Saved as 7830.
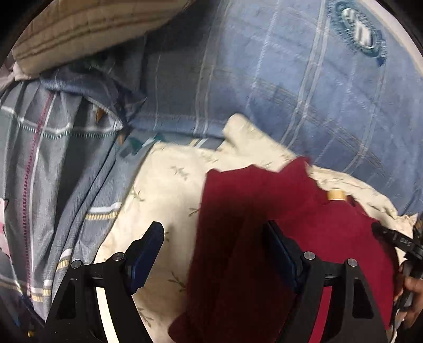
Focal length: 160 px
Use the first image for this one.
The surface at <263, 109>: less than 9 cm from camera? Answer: No
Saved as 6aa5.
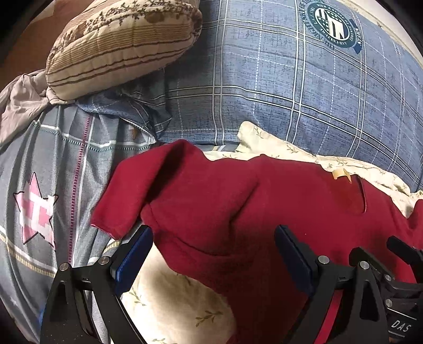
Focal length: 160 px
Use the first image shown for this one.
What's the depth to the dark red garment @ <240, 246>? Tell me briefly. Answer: It's roughly 11.5 cm from the lens.
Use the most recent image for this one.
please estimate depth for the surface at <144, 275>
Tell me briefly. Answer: I'd estimate 12.9 cm.
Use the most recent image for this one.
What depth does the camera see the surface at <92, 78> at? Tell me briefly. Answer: Around 15.1 cm.
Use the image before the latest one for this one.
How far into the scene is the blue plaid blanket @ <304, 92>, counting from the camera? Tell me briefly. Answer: The depth is 17.8 cm.
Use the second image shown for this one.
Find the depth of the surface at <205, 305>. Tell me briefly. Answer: I'd estimate 10.8 cm.
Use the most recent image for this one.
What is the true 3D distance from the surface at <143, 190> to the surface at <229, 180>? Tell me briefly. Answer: 9.8 cm or so.
